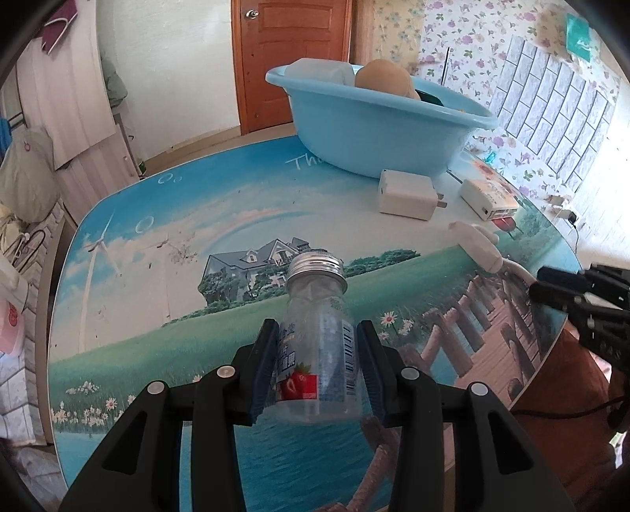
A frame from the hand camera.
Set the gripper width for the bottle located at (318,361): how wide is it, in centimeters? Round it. The bottle located at (318,361): about 3 centimeters.
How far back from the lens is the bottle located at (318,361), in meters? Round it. 0.09 meters or so.
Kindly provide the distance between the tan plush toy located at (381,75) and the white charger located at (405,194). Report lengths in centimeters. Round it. I'd say 9 centimeters.
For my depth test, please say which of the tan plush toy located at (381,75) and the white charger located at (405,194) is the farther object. Probably the white charger.
